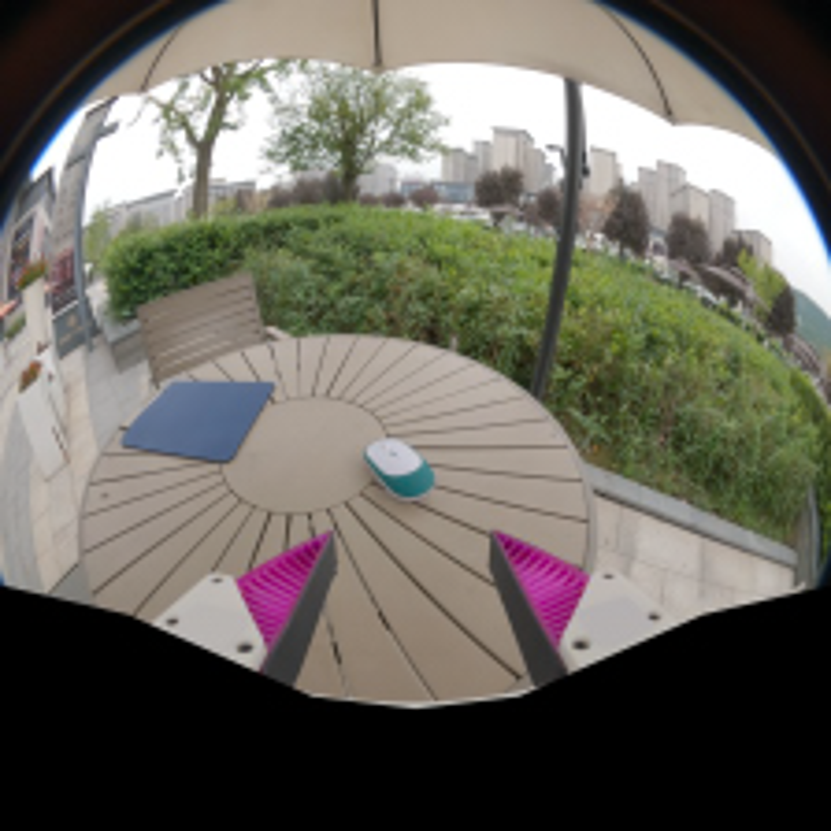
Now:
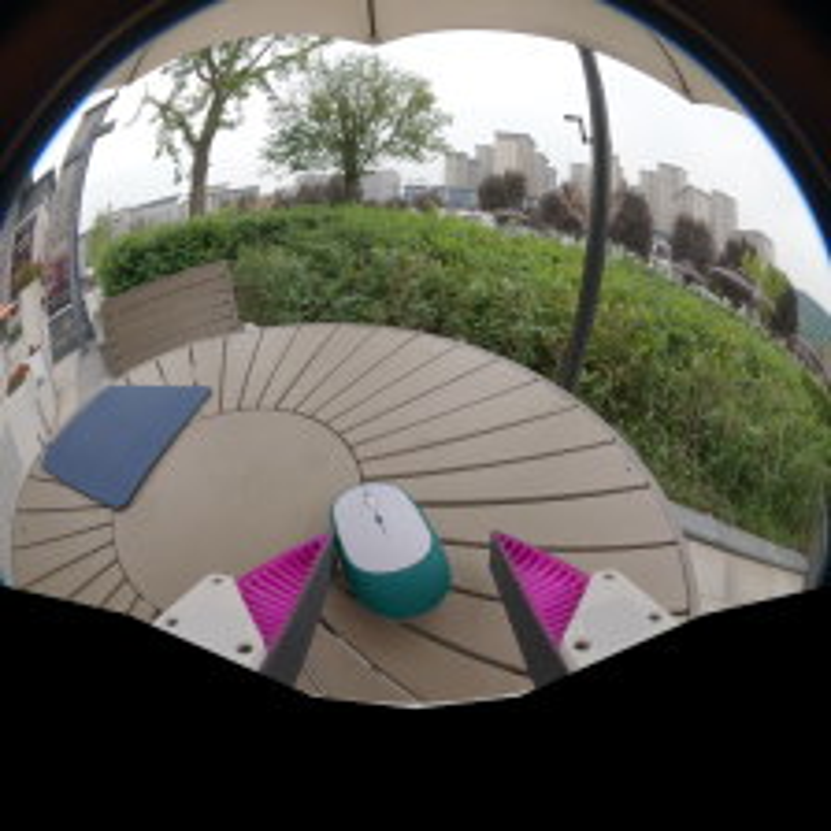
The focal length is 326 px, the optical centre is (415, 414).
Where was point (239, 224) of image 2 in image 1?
[243, 225]
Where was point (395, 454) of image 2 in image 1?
[405, 423]
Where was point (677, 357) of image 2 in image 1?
[654, 356]
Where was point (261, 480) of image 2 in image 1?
[327, 438]
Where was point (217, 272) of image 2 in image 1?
[242, 282]
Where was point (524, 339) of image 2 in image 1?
[509, 340]
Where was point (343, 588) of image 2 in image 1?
[382, 488]
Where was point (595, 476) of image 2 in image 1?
[528, 439]
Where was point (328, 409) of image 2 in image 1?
[362, 397]
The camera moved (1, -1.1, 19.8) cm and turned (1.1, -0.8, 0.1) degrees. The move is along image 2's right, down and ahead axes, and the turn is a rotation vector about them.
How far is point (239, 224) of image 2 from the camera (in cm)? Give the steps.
Same point in image 1: (243, 225)
Lens distortion: too large to triangulate
Estimated depth ≈ 259.2 cm
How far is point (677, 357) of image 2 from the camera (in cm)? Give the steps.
Same point in image 1: (654, 356)
Lens distortion: too large to triangulate
Estimated depth ≈ 120.7 cm
